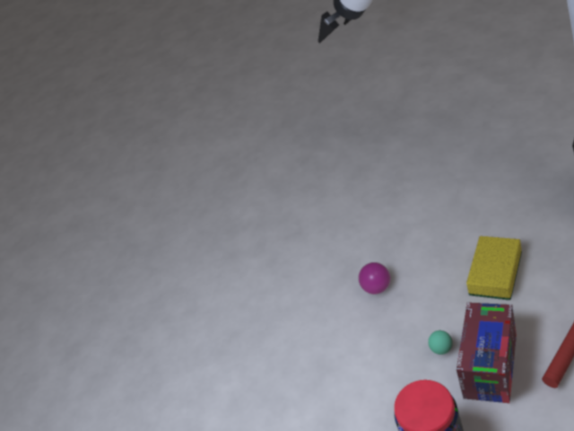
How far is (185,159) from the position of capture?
1.728 m

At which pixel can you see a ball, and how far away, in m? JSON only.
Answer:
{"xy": [374, 277], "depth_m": 1.217}

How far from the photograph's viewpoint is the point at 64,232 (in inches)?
65.51

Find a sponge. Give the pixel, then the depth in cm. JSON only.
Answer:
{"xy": [494, 268], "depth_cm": 117.4}

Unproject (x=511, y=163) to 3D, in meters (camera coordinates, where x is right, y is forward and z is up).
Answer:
(0.443, 1.384, 0.102)

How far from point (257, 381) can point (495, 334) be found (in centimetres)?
40.7

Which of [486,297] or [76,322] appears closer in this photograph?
[486,297]

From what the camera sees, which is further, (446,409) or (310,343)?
(310,343)

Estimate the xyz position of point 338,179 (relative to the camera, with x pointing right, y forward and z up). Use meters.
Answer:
(0.110, 1.507, 0.077)

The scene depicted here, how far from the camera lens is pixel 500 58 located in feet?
5.372

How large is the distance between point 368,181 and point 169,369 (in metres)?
0.549

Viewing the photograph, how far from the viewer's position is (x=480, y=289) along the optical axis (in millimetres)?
1168

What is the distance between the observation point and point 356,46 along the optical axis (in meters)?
1.864

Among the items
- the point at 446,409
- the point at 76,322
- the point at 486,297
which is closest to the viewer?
the point at 446,409

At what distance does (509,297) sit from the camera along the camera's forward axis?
1158 mm

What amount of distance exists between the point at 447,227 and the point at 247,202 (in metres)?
0.449

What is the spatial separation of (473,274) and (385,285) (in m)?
0.150

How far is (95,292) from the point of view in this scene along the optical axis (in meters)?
1.483

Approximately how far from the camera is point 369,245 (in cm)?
134.3

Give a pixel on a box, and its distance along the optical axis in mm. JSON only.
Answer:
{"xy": [487, 352], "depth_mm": 1014}
